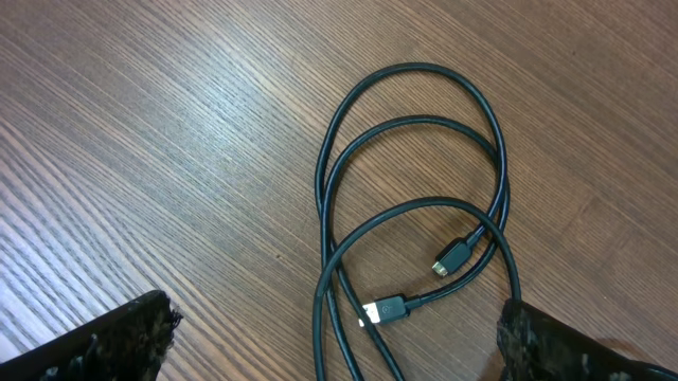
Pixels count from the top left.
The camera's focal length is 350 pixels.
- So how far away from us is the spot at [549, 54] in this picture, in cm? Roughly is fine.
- Estimated at 25 cm.
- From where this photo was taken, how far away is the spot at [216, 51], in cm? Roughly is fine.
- Roughly 23 cm from the viewpoint.
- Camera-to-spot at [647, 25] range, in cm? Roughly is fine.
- Around 25 cm.
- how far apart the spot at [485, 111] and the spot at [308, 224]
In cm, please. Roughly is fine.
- That's roughly 14 cm.
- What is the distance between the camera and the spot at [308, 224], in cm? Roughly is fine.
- I'd estimate 22 cm.
